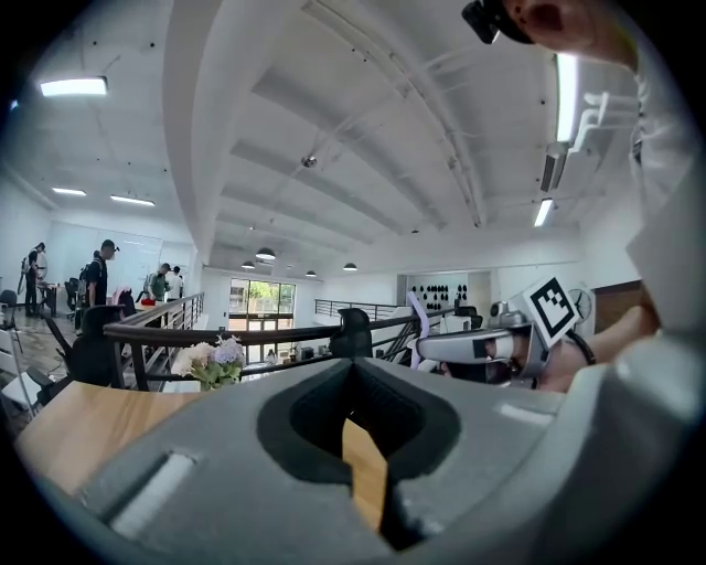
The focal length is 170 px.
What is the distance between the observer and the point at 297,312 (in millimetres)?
7413

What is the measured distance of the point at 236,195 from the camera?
3424mm

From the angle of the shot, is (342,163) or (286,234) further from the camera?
(286,234)

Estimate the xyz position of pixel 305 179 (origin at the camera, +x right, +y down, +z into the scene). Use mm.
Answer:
(-1033, -2165, 3201)

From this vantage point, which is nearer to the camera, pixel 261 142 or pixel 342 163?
pixel 261 142

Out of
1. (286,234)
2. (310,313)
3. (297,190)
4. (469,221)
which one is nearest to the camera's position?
(297,190)

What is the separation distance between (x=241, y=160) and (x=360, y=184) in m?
2.555

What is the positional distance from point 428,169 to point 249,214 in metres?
4.878

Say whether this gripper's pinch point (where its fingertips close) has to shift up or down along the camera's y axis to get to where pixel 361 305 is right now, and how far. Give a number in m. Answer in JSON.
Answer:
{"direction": "down", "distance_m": 0.973}

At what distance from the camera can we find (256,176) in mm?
2985

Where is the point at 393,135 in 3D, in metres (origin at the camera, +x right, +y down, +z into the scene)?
(0.616, -2.218, 2.042)

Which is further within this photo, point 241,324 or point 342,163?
point 241,324

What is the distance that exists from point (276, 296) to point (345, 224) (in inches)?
181.86

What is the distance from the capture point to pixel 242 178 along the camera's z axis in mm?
2968

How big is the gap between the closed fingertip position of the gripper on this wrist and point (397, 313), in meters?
5.208

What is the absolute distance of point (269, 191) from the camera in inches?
142.29

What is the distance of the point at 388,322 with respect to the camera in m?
1.739

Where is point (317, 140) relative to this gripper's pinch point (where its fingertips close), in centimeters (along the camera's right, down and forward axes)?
(-58.3, -228.5, 207.4)

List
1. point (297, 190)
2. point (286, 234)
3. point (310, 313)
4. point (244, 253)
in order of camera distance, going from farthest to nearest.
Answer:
1. point (310, 313)
2. point (244, 253)
3. point (286, 234)
4. point (297, 190)

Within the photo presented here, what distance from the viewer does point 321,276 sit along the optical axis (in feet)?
26.336

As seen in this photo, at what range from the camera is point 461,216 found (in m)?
4.299

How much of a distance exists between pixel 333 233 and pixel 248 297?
4695 millimetres

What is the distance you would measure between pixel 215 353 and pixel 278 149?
3.348m

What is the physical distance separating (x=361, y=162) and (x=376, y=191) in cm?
101.7

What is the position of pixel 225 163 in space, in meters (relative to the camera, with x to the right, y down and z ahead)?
(-2.502, -2.279, 2.397)

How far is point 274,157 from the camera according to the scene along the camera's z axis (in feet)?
8.397

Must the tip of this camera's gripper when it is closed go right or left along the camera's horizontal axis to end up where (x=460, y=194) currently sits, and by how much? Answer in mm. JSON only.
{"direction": "right", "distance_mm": 2255}
